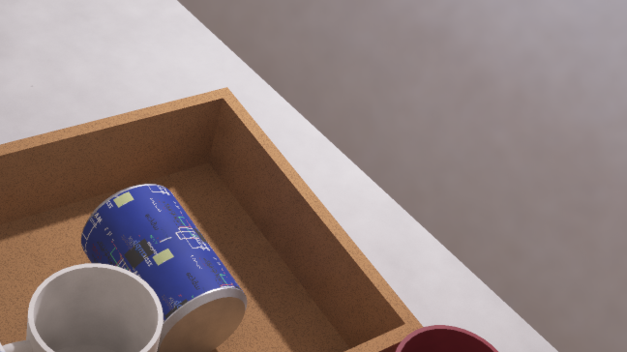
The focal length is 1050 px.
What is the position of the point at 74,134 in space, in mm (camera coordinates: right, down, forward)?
(-170, -29, 756)

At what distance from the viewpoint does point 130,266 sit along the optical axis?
699 mm

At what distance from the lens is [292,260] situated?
31.56 inches

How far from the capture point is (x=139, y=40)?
967 mm

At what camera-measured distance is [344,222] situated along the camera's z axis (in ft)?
2.83

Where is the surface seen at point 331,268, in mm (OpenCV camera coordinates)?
(13, 67, 759)

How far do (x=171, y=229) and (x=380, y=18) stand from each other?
0.47 metres

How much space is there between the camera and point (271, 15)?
1227mm

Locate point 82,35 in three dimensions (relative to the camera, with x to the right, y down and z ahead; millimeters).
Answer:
(-207, -126, 953)

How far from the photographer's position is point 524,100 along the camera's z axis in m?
0.99

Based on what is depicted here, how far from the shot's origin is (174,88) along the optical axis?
931mm

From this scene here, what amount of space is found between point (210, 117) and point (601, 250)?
40.9 centimetres

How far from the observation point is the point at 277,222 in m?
0.81

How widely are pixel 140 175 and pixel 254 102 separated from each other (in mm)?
154

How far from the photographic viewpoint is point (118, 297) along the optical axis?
2.222 ft
